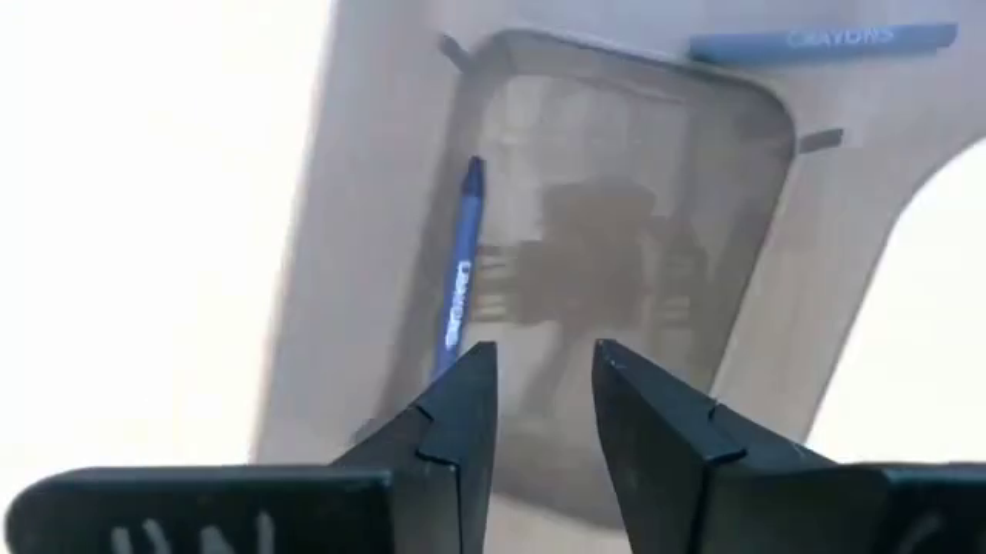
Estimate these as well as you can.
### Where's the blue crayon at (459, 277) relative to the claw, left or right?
left

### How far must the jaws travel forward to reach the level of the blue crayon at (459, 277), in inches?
3.2

